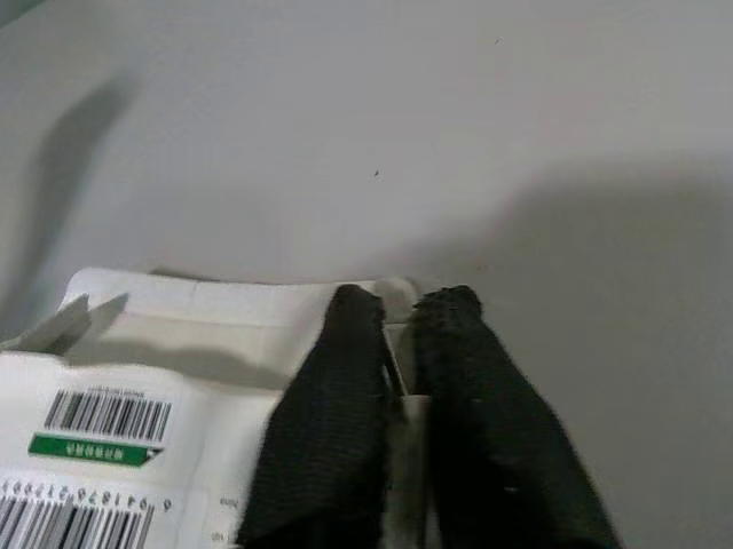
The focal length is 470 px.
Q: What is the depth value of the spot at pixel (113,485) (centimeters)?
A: About 9.7 centimeters
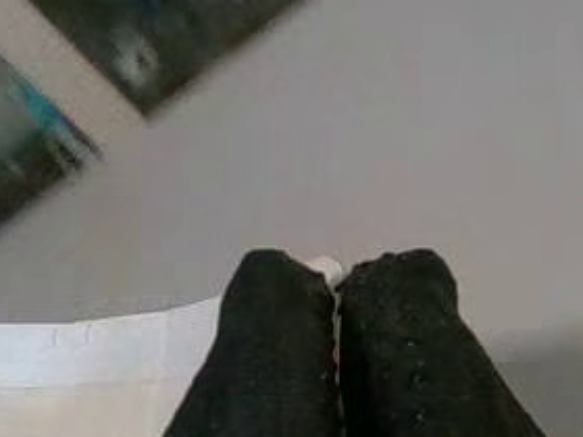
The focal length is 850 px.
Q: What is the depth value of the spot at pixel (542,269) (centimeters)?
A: About 23.1 centimeters
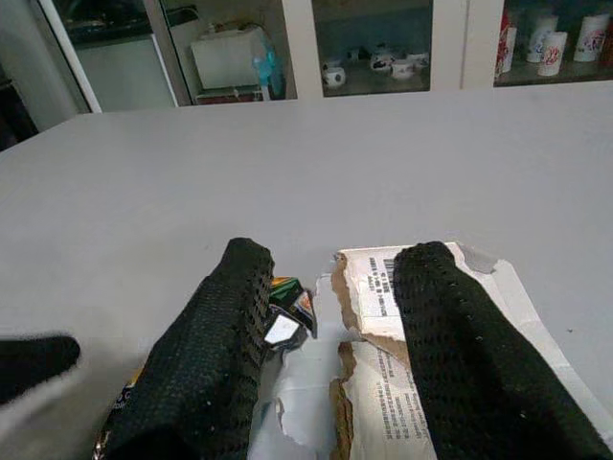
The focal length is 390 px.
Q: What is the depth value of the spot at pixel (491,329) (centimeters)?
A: About 6.5 centimeters
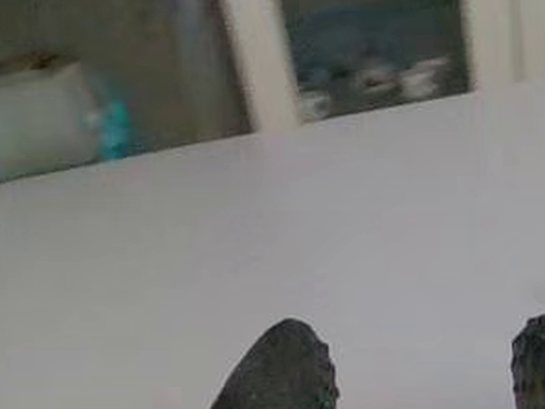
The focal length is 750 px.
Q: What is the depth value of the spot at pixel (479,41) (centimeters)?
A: About 94.8 centimeters
